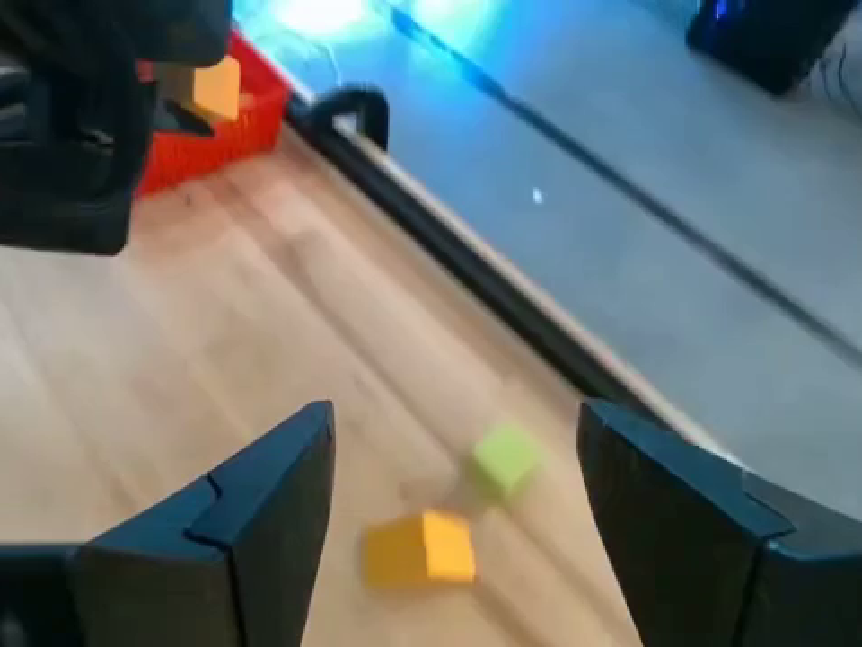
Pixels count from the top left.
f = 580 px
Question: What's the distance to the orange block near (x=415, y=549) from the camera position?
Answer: Looking through the camera, the orange block near (x=415, y=549) is about 289 mm away.

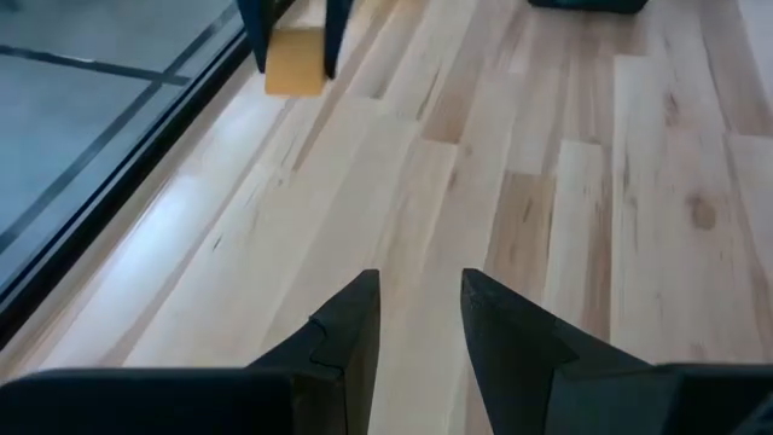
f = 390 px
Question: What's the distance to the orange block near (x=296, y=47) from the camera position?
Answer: Looking through the camera, the orange block near (x=296, y=47) is about 218 mm away.

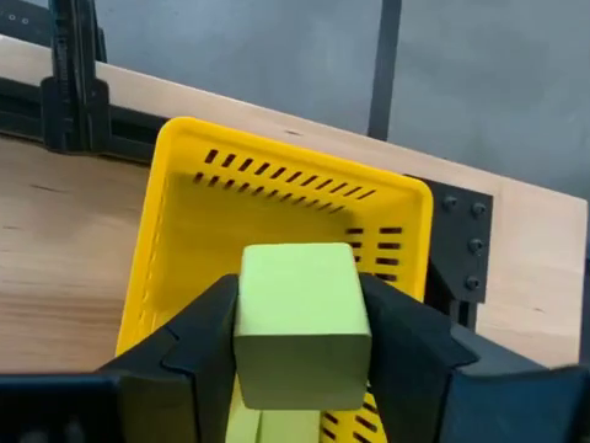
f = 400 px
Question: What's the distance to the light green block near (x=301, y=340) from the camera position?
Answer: Looking through the camera, the light green block near (x=301, y=340) is about 85 mm away.

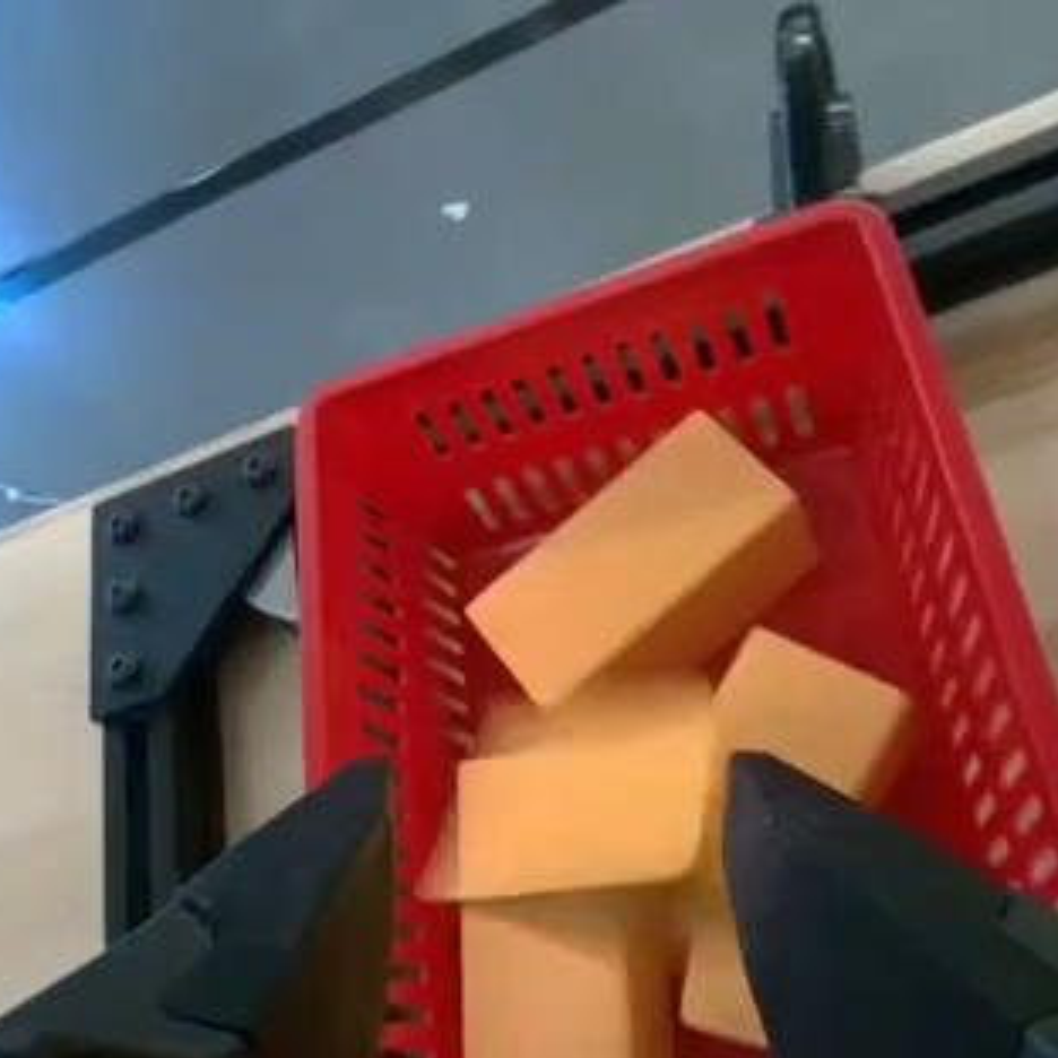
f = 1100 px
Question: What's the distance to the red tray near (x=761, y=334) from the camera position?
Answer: Looking through the camera, the red tray near (x=761, y=334) is about 199 mm away.

